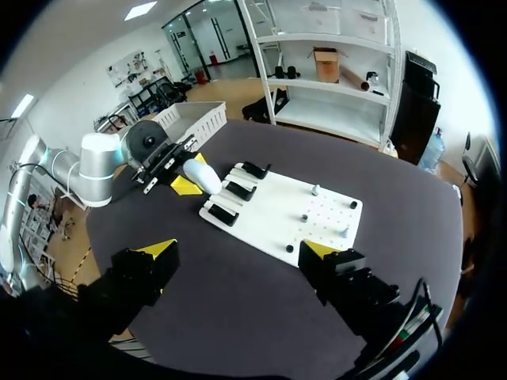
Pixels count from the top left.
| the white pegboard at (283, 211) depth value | 299 millimeters. |
